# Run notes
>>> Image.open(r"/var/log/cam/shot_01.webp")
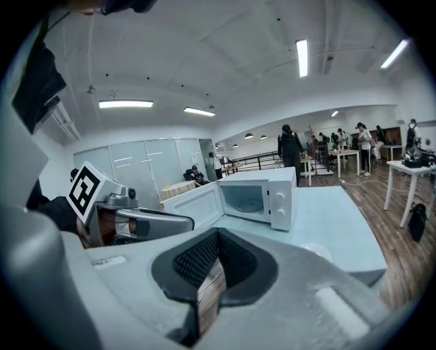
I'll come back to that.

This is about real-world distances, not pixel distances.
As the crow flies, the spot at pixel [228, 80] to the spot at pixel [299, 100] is seven feet.
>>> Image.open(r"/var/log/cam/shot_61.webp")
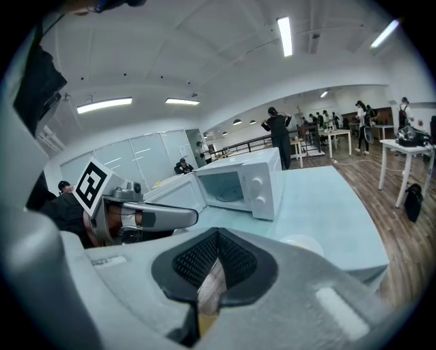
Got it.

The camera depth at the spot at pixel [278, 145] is seven feet.
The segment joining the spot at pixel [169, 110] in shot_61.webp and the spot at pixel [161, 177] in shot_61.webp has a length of eight feet.
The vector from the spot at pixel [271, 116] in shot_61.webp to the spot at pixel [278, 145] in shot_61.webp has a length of two feet.
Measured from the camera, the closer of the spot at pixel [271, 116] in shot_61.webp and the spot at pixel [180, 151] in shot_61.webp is the spot at pixel [271, 116] in shot_61.webp.
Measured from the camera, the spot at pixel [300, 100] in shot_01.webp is seven feet away.
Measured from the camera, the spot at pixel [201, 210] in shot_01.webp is two feet away.
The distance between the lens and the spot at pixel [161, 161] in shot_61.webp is ten feet.
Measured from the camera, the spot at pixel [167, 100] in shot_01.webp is eight feet away.
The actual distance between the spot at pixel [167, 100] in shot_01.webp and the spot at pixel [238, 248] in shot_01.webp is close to twelve feet.
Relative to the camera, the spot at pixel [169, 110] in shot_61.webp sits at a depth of eleven feet.
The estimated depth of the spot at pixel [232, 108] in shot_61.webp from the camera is eleven feet.
